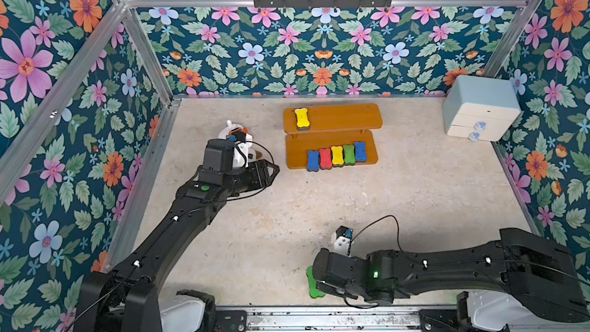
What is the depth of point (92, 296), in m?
0.411
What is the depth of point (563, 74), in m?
0.858
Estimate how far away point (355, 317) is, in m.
0.768
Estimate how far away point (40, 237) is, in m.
0.693
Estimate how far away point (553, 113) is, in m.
0.895
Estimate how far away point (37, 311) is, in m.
0.673
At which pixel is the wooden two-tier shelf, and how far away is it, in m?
(343, 136), 1.091 m
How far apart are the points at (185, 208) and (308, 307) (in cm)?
43.2
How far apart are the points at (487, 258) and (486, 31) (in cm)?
83.8
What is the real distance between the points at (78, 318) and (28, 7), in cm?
61.7
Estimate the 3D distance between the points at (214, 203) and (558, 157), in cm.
90.9
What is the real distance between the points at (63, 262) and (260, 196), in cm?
49.8
